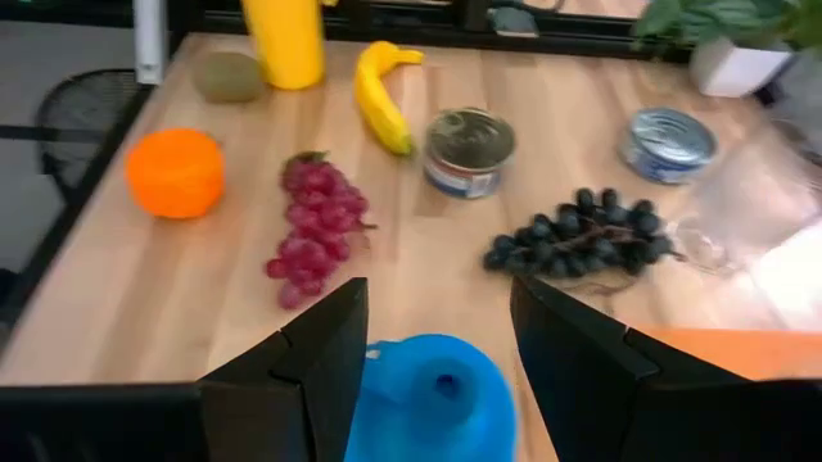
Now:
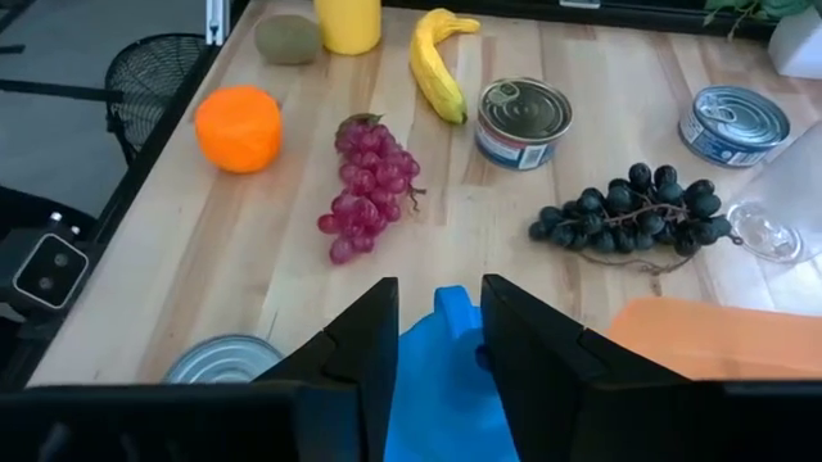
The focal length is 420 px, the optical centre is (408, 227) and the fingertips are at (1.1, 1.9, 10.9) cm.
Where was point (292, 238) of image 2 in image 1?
[237, 286]
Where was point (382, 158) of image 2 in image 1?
[328, 197]
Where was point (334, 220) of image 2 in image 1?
[281, 264]
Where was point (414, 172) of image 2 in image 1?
[363, 209]
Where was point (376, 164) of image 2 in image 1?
[323, 204]
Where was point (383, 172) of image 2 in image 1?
[330, 212]
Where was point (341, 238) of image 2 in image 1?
[289, 282]
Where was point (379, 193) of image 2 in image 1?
[327, 233]
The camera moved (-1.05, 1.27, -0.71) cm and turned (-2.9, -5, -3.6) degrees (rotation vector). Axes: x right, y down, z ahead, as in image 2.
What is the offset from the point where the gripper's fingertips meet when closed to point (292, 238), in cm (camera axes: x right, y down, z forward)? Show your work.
In image 1: (237, 286)
Lens distortion: small
With the camera's turn undone = (237, 286) rotated by (2.9, 5, 3.6) degrees = (277, 254)
Shift in y = 254 - 238 = 16 px
Pixels from centre = 254 - 227 = 27 px
Depth = (focal length * move down - pixels from centre * move ahead) / shift = (420 * 1.27 - 27 * (-0.71)) / 16 = (533.4 - (-19.17)) / 16 = 552.57 / 16 = 34.5 cm
Right of the camera = (x - centre x) * depth / focal length = (292 - 408) * 34.5 / 420 = -9.5 cm
Down from the camera = (y - centre y) * depth / focal length = (238 - 227) * 34.5 / 420 = 0.9 cm
From the fingertips = (right, down, depth) - fingertips = (-9.5, 0.9, 34.5) - (1.1, 1.9, 10.9) = (-10.6, -1.0, 23.6) cm
Between the fingers? no
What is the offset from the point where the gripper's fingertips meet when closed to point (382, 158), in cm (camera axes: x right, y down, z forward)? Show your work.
In image 1: (328, 197)
Lens distortion: small
With the camera's turn undone = (328, 197) rotated by (2.9, 5, 3.6) degrees = (368, 172)
Shift in x = 368 - 382 = -14 px
Pixels from centre = 368 - 408 = -40 px
Depth = (focal length * move right - pixels from centre * move ahead) / shift = (420 * (-1.05) - (-40) * (-0.71)) / (-14) = (-441 - 28.4) / (-14) = -469.4 / (-14) = 33.5 cm
Right of the camera = (x - centre x) * depth / focal length = (382 - 408) * 33.5 / 420 = -2.1 cm
Down from the camera = (y - centre y) * depth / focal length = (158 - 227) * 33.5 / 420 = -5.5 cm
From the fingertips = (right, down, depth) - fingertips = (-2.1, -5.5, 33.5) - (1.1, 1.9, 10.9) = (-3.2, -7.4, 22.6) cm
Between the fingers? no
